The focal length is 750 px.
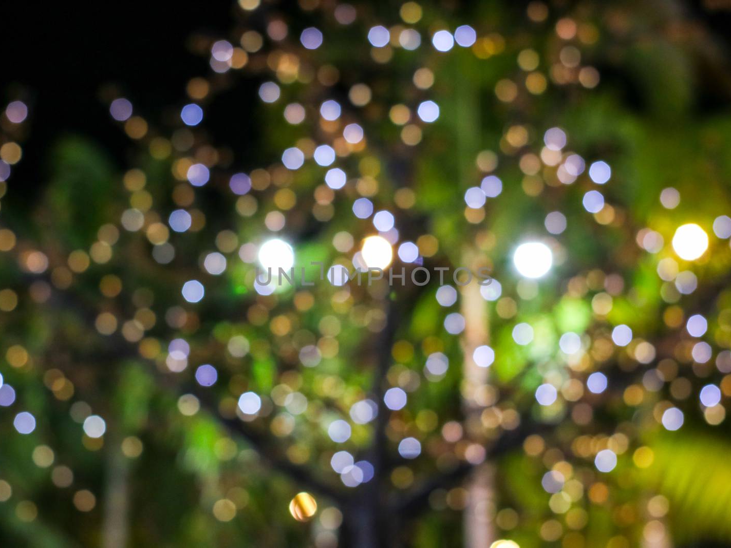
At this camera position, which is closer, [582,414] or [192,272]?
[582,414]

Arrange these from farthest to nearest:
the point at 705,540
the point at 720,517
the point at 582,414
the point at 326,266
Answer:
the point at 705,540 → the point at 720,517 → the point at 326,266 → the point at 582,414

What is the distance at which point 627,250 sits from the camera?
86.5 inches

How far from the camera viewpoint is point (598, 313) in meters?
2.29

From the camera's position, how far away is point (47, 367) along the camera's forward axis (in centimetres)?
245

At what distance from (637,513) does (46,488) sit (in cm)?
389

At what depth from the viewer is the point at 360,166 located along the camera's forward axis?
249 centimetres

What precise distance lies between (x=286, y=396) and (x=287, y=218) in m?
0.57

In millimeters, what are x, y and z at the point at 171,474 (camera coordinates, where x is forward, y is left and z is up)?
(5258, 1362, -1409)

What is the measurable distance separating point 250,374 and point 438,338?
651 millimetres

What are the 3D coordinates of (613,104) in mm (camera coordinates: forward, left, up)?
(3846, -1281, 877)

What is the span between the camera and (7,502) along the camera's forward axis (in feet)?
14.8

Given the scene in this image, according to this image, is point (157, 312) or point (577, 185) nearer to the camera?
point (577, 185)

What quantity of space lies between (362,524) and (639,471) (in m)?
1.73

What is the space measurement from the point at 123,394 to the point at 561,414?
316 centimetres

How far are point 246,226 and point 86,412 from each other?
1244 millimetres

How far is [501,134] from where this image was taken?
153 inches

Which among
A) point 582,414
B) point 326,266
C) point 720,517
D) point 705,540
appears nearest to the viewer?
point 582,414

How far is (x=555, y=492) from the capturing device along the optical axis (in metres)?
3.12

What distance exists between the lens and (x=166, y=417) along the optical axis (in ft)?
12.0

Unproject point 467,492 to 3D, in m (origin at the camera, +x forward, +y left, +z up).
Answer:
(2.52, -0.35, -0.74)

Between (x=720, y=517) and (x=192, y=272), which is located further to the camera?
(x=720, y=517)

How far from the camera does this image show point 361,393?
226 centimetres
